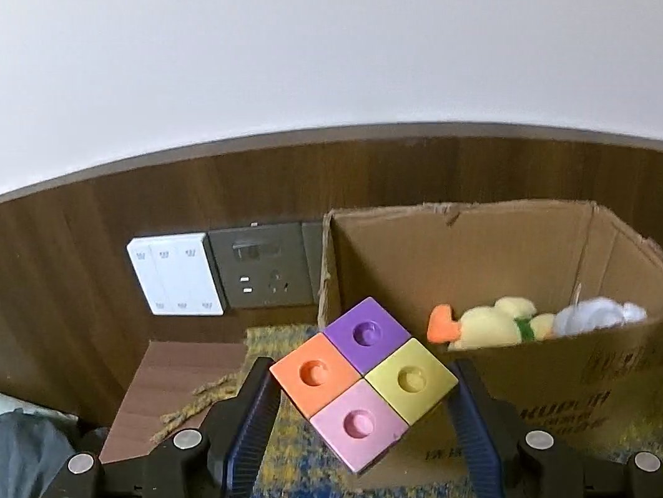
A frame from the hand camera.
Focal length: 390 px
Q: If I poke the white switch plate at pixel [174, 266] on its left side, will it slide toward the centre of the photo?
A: yes
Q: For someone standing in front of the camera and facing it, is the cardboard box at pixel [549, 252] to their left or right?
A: left
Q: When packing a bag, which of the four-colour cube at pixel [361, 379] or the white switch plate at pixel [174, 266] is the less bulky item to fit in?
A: the four-colour cube
